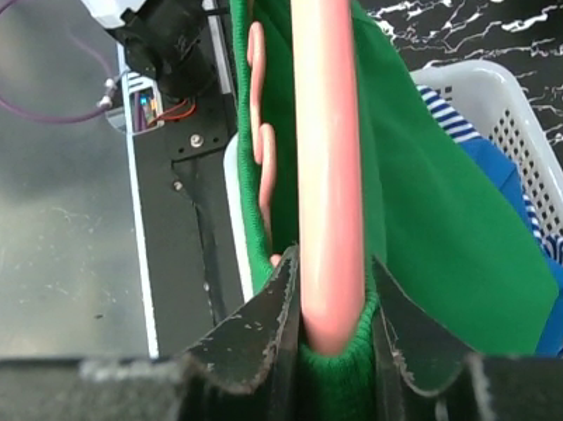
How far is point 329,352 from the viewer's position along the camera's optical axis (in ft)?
0.315

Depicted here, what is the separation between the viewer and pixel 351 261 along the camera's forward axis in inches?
3.83

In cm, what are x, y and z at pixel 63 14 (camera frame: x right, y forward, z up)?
(-28.5, 74.5, 25.8)

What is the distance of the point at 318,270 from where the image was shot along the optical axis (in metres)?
0.097

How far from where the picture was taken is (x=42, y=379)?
0.118 feet

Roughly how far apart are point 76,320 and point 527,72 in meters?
0.538

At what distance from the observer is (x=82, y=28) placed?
74.7cm

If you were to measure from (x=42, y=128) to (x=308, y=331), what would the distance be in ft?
2.174

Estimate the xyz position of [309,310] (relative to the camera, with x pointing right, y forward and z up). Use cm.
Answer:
(0.5, 9.8, -1.8)

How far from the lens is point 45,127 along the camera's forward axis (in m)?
0.683

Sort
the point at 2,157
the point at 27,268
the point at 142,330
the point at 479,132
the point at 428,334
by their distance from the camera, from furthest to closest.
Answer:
the point at 2,157, the point at 27,268, the point at 142,330, the point at 479,132, the point at 428,334

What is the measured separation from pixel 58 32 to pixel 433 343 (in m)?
0.765

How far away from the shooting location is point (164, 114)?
0.643m

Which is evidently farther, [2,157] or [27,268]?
[2,157]

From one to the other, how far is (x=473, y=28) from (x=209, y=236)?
1.224 feet

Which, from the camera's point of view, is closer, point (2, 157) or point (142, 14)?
point (142, 14)

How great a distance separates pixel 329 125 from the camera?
0.322 feet

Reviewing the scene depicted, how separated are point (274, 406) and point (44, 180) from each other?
650 millimetres

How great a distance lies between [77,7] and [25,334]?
1.387 ft

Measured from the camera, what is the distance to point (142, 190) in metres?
0.616

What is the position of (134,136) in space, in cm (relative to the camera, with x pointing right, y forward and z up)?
(-16.6, 64.5, 8.4)

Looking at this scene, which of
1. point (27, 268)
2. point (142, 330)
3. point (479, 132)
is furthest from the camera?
point (27, 268)
